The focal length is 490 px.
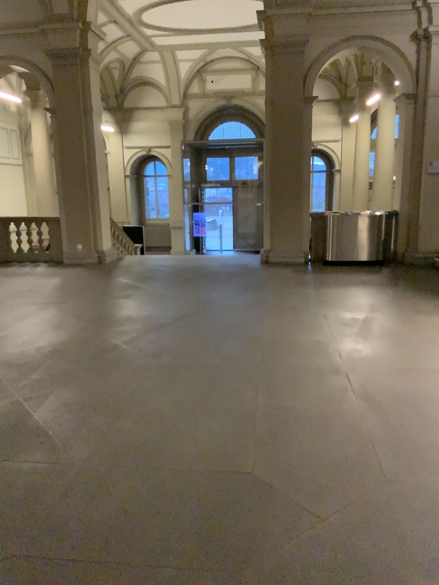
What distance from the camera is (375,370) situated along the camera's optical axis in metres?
4.16

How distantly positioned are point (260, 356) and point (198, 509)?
2.26 metres

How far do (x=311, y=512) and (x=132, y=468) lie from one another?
102cm

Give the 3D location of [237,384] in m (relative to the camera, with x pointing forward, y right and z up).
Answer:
(3.94, 0.16, -0.79)

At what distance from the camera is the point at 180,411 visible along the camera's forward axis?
137 inches

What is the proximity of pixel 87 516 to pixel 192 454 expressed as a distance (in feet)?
2.38

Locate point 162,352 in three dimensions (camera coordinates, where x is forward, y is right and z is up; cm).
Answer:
(473, -54, -64)

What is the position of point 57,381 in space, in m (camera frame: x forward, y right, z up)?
(4.02, -1.33, -0.79)

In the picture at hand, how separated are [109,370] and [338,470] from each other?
2260 millimetres

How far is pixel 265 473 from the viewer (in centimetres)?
270

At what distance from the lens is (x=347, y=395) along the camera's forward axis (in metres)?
3.67

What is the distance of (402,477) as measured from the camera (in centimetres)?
263

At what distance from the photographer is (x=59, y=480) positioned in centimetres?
267

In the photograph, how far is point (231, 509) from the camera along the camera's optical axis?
7.87ft

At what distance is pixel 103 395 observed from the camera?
375 centimetres

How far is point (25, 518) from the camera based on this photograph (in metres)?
2.36

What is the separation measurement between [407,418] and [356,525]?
3.98ft
